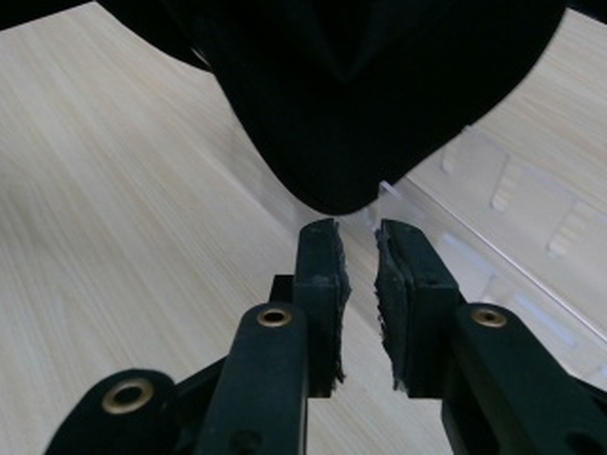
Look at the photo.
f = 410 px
1. From the camera's point of view, is pixel x=103, y=228 more than 46 cm away? Reply YES or NO.
NO
2. Find the depth of pixel x=228, y=52. I need it in cm. Digits only.
11.9
3. At what distance from the camera does pixel x=427, y=406 appear? I need it in cm. Digits only.
20.5
